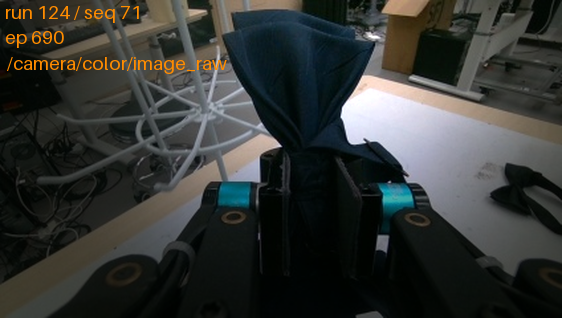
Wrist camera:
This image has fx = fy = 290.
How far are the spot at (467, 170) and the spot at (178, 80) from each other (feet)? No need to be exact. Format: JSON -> {"answer_ft": 8}
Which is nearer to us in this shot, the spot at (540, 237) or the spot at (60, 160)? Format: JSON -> {"answer": "spot at (540, 237)"}
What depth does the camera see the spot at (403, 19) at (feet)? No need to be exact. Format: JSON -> {"answer_ft": 7}
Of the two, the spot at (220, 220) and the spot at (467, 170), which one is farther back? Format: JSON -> {"answer": "spot at (467, 170)"}
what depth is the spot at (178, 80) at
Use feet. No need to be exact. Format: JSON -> {"answer_ft": 8}
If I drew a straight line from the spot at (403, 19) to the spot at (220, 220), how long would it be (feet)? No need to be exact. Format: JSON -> {"answer_ft": 8}
